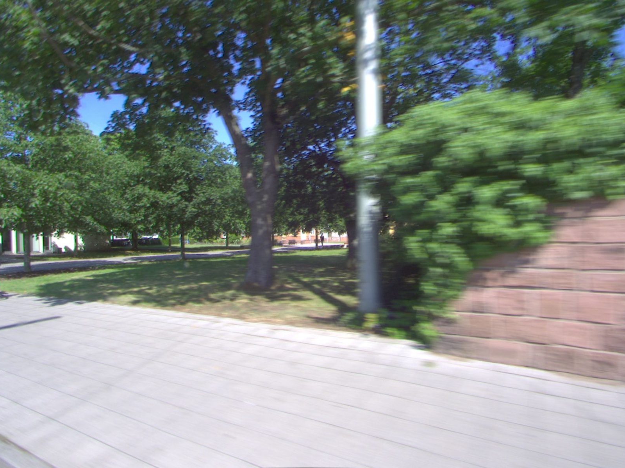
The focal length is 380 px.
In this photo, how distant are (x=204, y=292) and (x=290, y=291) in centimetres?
204

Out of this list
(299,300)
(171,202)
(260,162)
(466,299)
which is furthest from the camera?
(171,202)

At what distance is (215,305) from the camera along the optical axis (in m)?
7.18

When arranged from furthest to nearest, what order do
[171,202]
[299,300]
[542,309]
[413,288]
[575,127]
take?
[171,202], [299,300], [413,288], [542,309], [575,127]

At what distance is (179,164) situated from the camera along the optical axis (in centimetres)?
2159

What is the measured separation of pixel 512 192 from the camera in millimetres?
3545

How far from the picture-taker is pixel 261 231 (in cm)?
3138

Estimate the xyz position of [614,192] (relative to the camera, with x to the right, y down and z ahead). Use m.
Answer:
(2.51, -0.33, 3.25)

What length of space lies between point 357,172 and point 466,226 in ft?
3.88

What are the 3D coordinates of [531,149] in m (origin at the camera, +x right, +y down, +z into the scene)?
(1.90, -0.70, 3.38)

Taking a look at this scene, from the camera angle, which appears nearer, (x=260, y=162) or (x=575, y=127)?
(x=575, y=127)

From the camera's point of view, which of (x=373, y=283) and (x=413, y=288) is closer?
(x=413, y=288)

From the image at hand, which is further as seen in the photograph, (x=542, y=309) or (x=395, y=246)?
(x=395, y=246)

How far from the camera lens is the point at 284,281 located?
1077 centimetres

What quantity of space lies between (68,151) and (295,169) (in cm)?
962

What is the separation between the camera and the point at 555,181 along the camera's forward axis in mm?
3448

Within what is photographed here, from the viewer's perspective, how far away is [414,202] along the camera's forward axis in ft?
12.8

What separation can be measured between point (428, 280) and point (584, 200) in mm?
1504

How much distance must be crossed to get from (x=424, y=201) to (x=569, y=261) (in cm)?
133

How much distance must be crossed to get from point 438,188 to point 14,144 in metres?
20.3

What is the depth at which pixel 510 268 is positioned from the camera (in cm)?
366

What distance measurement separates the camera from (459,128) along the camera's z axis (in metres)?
3.49

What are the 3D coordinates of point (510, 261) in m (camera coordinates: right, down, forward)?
(1.86, 0.25, 3.63)
